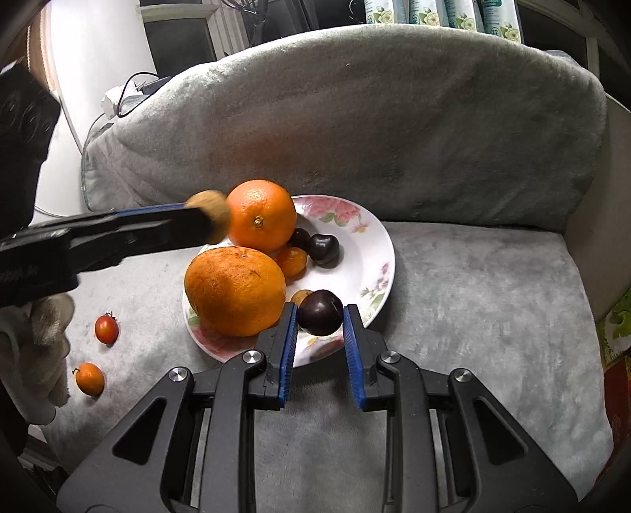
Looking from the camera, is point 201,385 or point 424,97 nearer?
point 201,385

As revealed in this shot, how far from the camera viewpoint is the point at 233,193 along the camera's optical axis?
7.45 inches

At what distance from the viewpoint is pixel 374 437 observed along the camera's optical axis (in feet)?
0.360

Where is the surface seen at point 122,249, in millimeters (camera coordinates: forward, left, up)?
(74, 78, 0)

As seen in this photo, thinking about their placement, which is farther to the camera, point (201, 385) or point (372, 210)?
point (372, 210)

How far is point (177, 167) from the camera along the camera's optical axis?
255 millimetres

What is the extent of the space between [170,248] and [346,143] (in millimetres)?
168

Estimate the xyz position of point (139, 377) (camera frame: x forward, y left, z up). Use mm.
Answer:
(158, 167, -120)

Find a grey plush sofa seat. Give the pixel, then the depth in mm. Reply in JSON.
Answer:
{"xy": [473, 296], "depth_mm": 162}

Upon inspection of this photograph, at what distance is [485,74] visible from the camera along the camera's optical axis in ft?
0.385

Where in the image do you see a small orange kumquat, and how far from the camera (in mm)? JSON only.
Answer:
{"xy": [292, 261], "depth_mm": 202}

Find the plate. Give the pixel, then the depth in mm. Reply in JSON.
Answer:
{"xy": [378, 252], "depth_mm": 183}

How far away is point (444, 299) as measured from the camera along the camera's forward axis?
0.168m

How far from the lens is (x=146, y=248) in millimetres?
83

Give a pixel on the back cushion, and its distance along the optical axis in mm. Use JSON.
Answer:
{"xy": [355, 118], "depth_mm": 181}

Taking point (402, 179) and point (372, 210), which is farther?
point (372, 210)

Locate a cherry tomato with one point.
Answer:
[107, 329]

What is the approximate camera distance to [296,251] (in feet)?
0.676

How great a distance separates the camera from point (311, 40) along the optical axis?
143mm

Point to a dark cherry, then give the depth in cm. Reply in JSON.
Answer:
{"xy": [320, 311], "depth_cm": 11.2}

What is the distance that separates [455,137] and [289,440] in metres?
0.257

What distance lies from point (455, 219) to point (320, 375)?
19.3 centimetres

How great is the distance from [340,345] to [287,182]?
0.174 metres
